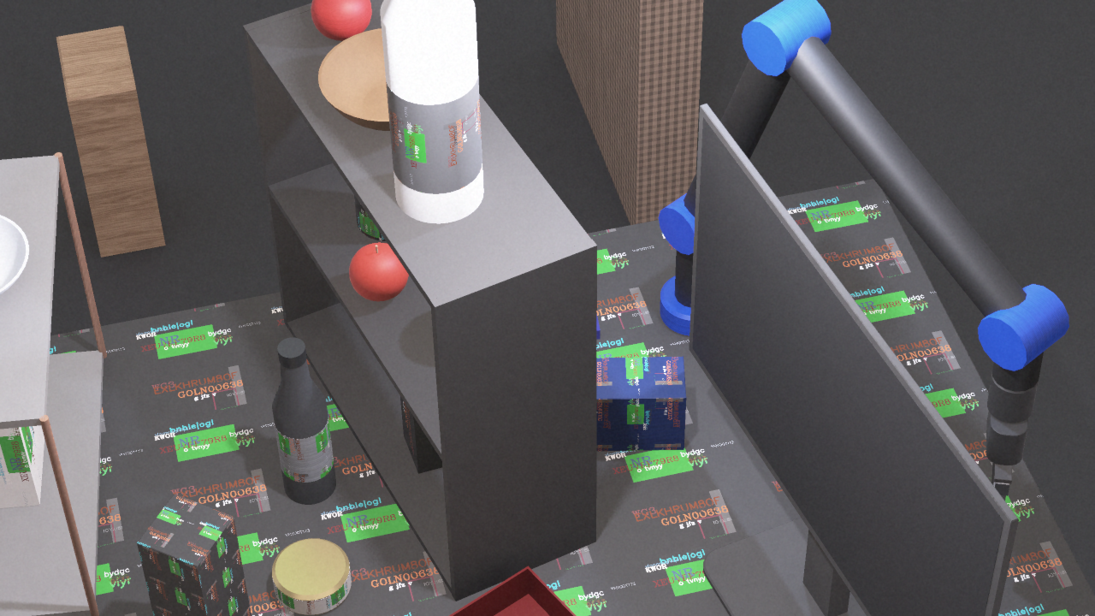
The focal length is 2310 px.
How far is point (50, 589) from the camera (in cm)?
254.0
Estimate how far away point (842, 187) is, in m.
2.981
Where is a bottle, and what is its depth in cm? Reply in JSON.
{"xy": [302, 429], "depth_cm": 253.6}
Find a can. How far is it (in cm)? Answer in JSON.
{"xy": [311, 577], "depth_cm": 251.6}
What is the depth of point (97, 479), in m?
2.647
